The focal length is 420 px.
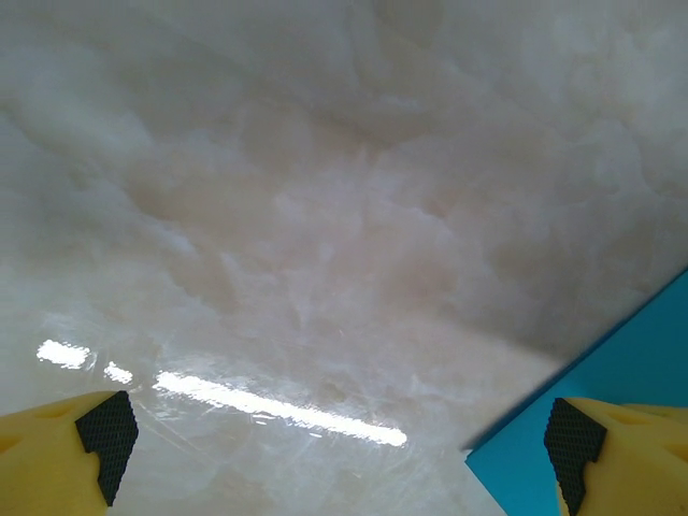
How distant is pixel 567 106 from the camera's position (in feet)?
0.509

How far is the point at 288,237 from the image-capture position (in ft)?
0.467

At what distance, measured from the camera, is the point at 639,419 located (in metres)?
0.078

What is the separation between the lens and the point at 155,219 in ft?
0.428

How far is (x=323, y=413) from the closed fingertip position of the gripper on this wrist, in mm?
74

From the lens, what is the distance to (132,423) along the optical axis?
96 mm

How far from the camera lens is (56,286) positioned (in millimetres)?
128

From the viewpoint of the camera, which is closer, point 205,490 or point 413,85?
point 413,85

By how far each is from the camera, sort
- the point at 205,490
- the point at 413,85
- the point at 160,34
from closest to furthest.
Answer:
1. the point at 160,34
2. the point at 413,85
3. the point at 205,490

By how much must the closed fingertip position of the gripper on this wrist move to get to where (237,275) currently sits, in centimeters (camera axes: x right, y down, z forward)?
(-3.4, -3.0, 4.8)

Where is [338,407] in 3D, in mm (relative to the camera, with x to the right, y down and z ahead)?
(0, 57, 164)

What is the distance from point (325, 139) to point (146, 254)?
67 millimetres

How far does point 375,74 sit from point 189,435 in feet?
0.461

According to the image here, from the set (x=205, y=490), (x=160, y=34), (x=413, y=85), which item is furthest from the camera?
(x=205, y=490)

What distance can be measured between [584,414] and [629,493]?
0.58 inches

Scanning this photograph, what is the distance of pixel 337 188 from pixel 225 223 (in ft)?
0.126

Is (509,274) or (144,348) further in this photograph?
(509,274)

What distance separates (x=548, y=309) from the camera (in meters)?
0.177

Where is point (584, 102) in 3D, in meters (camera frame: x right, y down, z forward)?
(0.092, -0.059, 0.156)

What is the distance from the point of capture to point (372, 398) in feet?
0.548

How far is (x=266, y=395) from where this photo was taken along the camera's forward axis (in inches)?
6.11

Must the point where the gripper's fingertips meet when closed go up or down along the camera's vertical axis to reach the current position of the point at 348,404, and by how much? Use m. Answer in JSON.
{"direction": "down", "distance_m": 0.022}

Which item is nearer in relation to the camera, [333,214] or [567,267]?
[333,214]

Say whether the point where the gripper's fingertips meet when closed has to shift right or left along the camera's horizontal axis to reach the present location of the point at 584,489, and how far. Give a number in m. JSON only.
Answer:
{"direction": "right", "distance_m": 0.048}

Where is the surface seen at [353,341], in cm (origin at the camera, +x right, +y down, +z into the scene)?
(0.6, 3.0, 15.8)

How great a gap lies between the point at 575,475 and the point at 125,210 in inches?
5.28

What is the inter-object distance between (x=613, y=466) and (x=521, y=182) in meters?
0.109
